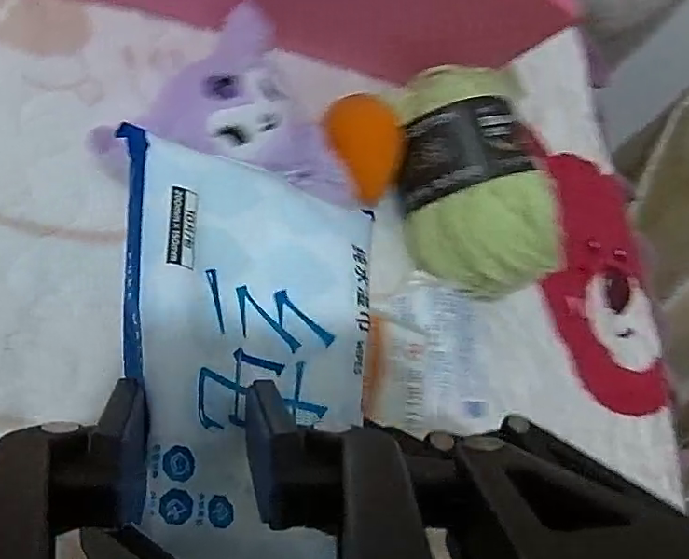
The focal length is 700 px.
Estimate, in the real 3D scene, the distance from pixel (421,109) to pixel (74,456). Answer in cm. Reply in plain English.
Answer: Measured in 3D, the distance from pixel (421,109) to pixel (74,456) is 29.4 centimeters.
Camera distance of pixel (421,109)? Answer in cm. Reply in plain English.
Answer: The distance between the lens and pixel (421,109) is 35.8 centimeters.
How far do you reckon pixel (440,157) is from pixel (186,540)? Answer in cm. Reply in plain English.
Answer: Measured in 3D, the distance from pixel (440,157) to pixel (186,540) is 24.8 centimeters.
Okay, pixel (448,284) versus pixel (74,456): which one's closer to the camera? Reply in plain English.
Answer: Of pixel (448,284) and pixel (74,456), the one in front from the camera's view is pixel (74,456).
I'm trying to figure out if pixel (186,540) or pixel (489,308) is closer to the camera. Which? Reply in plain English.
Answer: Between pixel (186,540) and pixel (489,308), the lens is nearest to pixel (186,540).
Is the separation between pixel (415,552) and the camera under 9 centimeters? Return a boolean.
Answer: true
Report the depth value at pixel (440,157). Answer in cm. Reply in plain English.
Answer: The depth at pixel (440,157) is 34.7 centimeters.
